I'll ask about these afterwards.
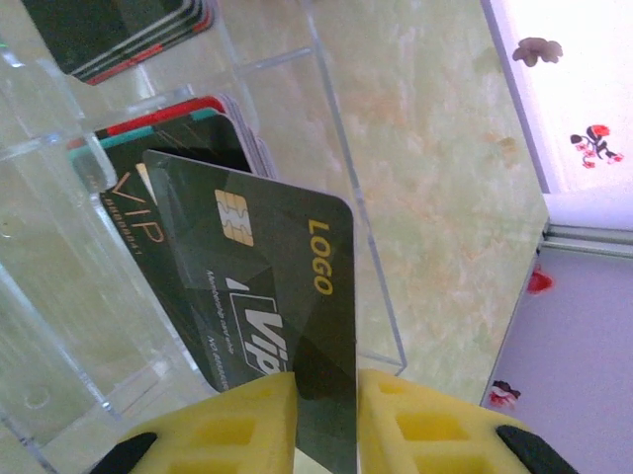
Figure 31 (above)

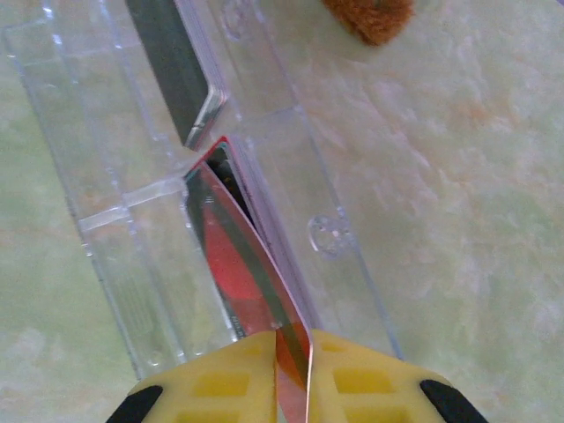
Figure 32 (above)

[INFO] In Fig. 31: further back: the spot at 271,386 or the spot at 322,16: The spot at 322,16
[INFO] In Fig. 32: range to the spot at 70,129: 19.2 centimeters
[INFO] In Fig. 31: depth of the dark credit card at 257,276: 8.5 centimeters
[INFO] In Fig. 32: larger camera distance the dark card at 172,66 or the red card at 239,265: The dark card
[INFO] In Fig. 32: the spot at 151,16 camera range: 14.2 centimeters
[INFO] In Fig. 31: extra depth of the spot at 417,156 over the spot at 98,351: 13.3 centimeters
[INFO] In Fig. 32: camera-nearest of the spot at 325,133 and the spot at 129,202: The spot at 129,202
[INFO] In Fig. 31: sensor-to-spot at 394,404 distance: 7.2 centimeters
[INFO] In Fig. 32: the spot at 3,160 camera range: 18.2 centimeters
